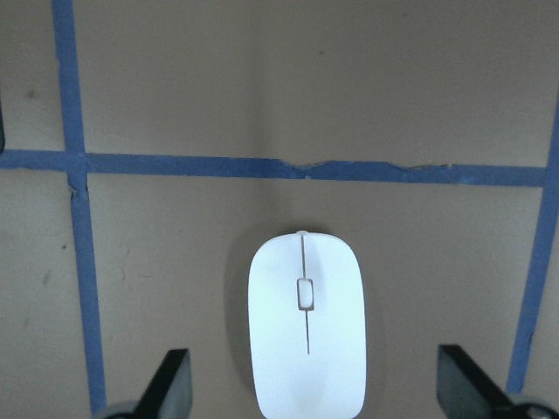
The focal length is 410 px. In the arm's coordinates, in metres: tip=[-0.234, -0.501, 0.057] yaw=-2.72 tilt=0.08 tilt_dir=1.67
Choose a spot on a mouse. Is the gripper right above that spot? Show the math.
Mouse: pixel (306, 323)
Spot straight below the gripper: (307, 314)
Error right in the image ~ -0.001 m
Error up in the image ~ -0.005 m
Image right, in the arm's axes = (cos(yaw), sin(yaw)) = (cos(-2.72), sin(-2.72)) = (-0.912, -0.409)
Image up, in the arm's axes = (-sin(yaw), cos(yaw)) = (0.409, -0.912)
Move = error right * image right + error up * image up = -0.001 * (-0.912, -0.409) + (-0.005) * (0.409, -0.912) = (-0.001, 0.005) m
Goal = tip + move = (-0.234, -0.501) + (-0.001, 0.005) = (-0.235, -0.496) m
Length of the move = sqrt((-0.001)**2 + 0.005**2) = 0.005 m
Lined up (within 0.02 m)? 0.005 < 0.02, so yes
